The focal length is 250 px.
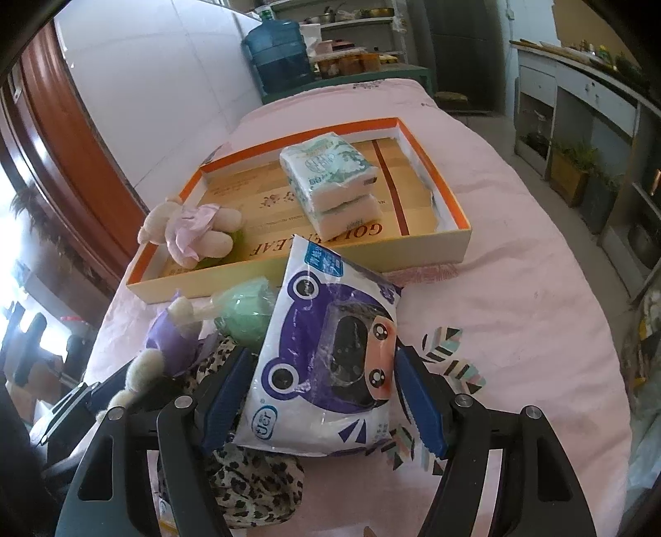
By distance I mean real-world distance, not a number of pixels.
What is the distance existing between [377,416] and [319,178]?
0.154 m

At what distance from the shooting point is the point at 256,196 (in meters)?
0.273

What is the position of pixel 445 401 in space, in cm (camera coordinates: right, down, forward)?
(4.0, 4.0, 7.3)

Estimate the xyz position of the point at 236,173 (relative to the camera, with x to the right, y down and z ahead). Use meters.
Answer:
(-0.134, -0.163, 0.338)

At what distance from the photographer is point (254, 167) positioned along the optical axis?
333mm

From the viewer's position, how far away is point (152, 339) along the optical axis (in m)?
0.113

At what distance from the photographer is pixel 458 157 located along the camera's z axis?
249mm

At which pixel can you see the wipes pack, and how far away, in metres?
(326,350), 0.109 metres

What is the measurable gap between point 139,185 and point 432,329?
0.462 m

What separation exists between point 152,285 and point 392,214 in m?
0.220

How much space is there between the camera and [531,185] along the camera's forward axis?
3.047ft

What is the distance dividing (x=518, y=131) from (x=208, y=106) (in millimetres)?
1669

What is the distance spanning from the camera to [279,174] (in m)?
0.299

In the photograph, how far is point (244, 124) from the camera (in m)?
0.593

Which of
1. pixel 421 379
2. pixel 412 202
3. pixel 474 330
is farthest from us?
pixel 412 202

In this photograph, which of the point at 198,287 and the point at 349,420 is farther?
the point at 198,287

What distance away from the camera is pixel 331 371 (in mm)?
105

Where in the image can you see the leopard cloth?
(252,488)

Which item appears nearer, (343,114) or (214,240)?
(214,240)
